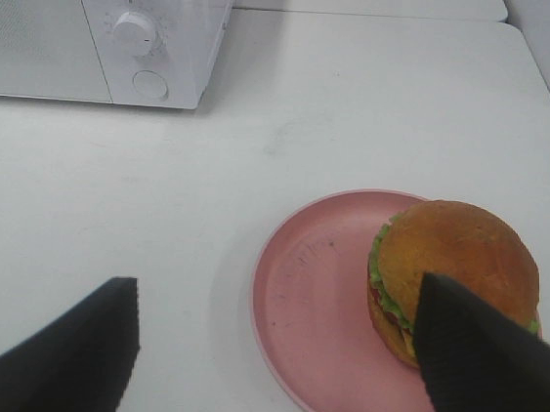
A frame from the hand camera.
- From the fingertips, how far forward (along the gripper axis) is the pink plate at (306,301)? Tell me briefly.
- Approx. 232 mm.
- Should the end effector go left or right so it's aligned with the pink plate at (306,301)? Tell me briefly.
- Easy: right.
